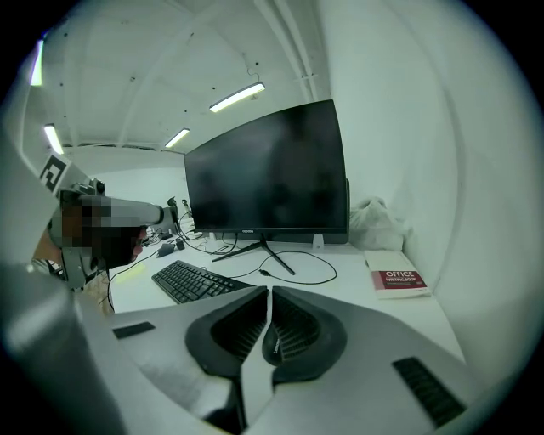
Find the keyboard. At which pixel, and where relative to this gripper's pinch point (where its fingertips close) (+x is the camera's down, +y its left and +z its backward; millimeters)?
(190, 280), offset (122, 237, -223)

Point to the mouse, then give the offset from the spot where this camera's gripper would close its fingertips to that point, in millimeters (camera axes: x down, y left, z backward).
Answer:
[269,340], offset (148, -1, -68)

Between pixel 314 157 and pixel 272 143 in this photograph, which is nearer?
pixel 314 157

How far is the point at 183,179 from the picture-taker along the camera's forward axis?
4346mm

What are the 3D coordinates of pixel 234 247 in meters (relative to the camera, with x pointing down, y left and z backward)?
(0.118, 0.177, -0.579)

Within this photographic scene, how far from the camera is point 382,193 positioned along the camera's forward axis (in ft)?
1.797

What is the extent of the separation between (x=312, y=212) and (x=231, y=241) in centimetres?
47.0

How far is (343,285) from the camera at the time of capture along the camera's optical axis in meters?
0.274

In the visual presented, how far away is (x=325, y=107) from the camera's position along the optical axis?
25.9cm

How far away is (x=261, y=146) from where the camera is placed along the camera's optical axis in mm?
349

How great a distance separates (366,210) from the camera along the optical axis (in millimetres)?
430

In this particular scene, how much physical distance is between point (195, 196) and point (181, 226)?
3.033 ft

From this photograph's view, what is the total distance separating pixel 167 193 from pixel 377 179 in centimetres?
550.6

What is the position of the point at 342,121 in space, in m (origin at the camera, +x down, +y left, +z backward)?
(-1.053, -0.724, -1.040)

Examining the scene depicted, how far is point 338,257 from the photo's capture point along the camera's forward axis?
15.54 inches

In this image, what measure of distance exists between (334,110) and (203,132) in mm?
4530

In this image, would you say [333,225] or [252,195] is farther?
[252,195]

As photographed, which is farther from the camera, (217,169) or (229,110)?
(229,110)

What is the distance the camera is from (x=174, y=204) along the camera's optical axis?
2110 millimetres
